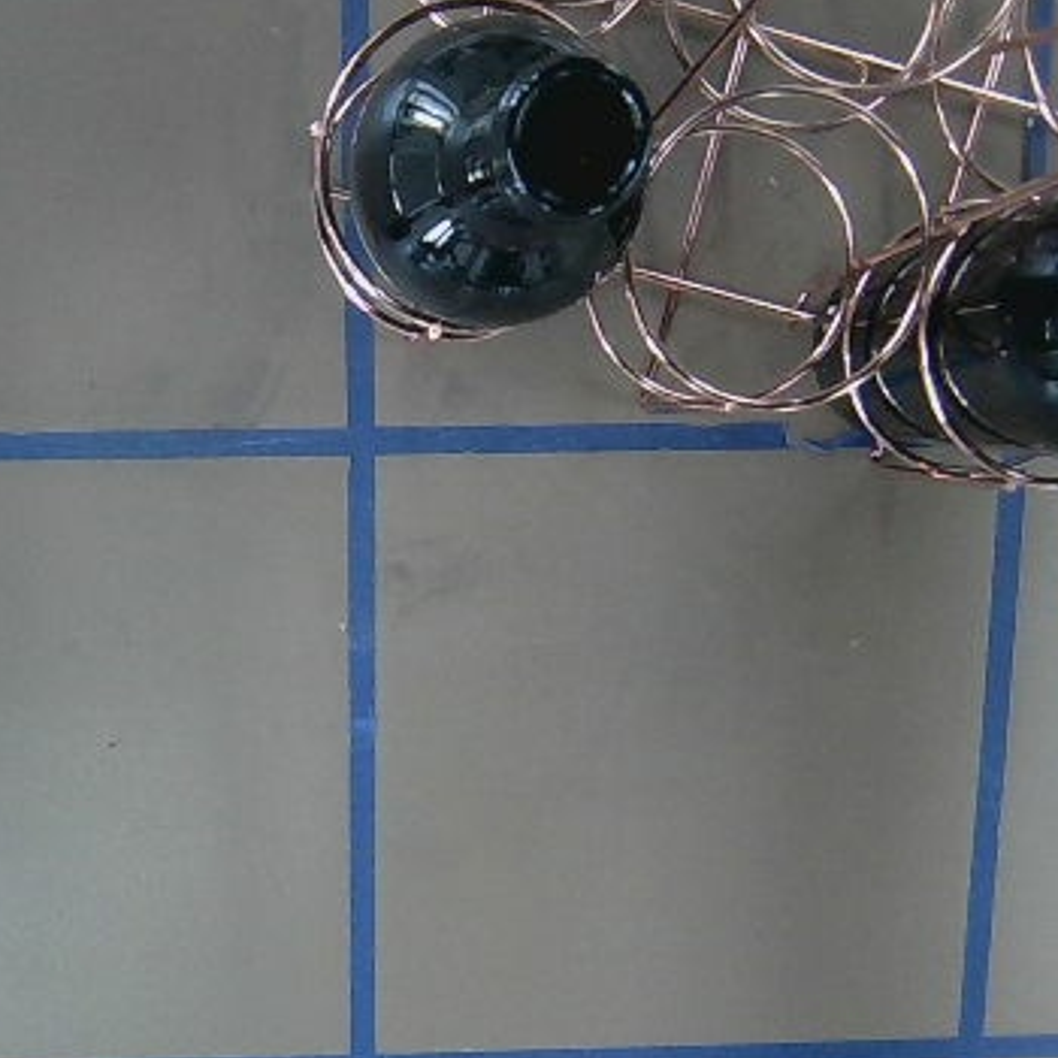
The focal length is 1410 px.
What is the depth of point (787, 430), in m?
0.506
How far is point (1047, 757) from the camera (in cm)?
53.0
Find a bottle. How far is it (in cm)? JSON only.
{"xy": [497, 158], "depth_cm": 24.9}
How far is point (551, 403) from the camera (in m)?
0.502
